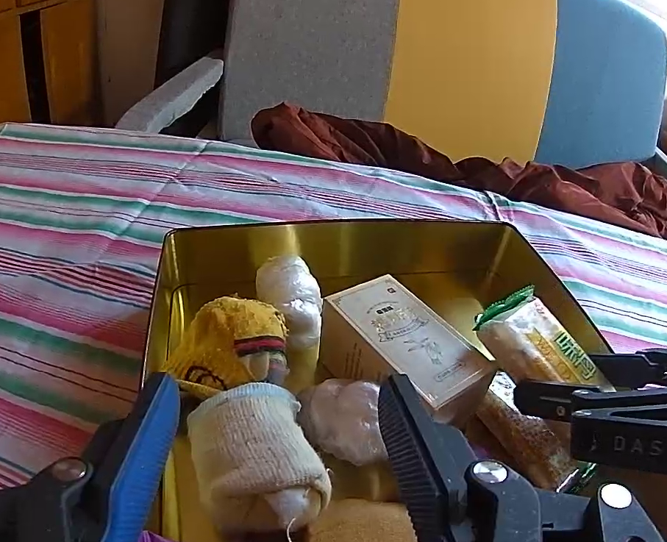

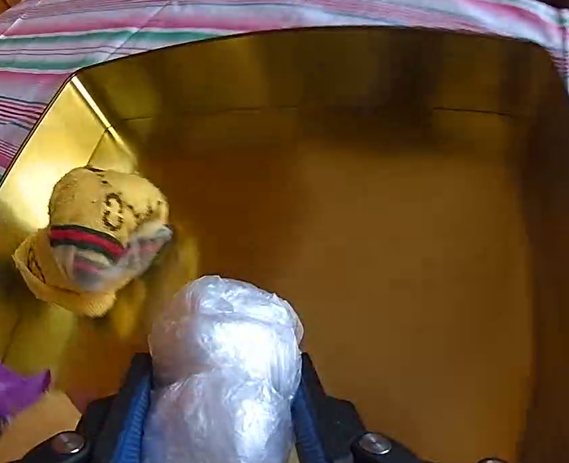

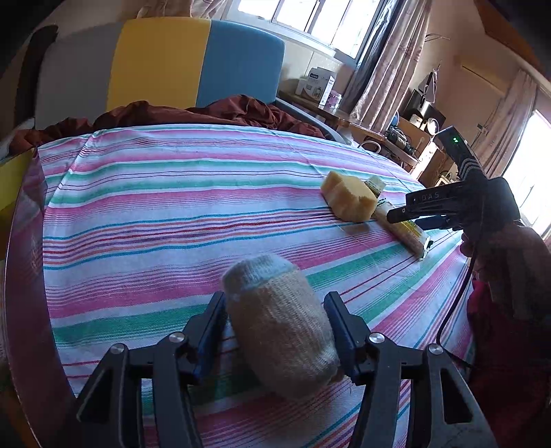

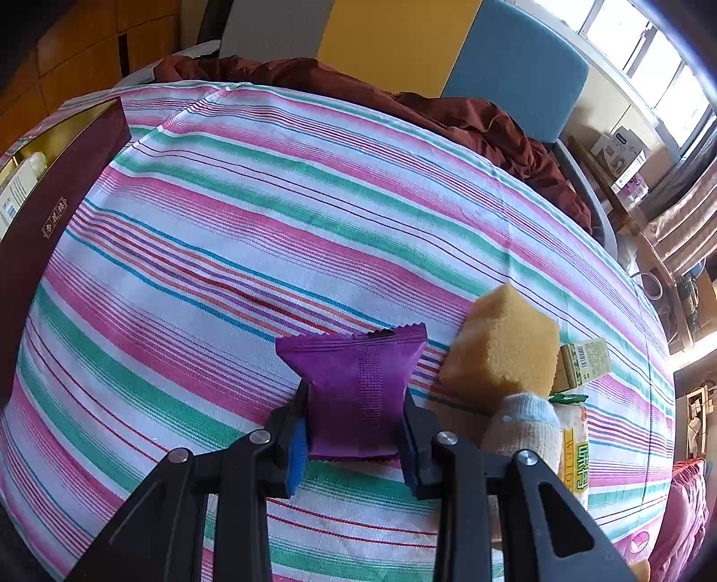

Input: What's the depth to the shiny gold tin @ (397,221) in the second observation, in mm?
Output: 184
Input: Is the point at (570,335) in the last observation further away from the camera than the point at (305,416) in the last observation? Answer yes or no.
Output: Yes
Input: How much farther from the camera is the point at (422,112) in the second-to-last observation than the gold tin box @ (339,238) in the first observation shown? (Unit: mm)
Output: 1215
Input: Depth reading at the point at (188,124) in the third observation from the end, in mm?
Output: 244
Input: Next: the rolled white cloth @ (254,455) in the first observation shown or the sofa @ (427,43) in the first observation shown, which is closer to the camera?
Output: rolled white cloth
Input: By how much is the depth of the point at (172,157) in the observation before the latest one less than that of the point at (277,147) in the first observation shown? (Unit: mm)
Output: 333
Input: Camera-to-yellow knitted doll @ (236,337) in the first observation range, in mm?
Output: 229
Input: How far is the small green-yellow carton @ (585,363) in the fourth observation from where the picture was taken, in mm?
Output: 134
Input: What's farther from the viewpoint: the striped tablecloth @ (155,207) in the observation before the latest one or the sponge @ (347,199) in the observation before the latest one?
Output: sponge
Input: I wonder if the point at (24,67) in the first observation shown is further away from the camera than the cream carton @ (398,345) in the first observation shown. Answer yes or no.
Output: Yes
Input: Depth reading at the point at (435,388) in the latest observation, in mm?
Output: 136
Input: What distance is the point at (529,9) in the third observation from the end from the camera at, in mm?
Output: 249
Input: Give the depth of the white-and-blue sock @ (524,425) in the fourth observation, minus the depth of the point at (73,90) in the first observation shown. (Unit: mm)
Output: -933
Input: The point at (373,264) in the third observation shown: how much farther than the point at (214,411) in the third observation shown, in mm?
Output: 123
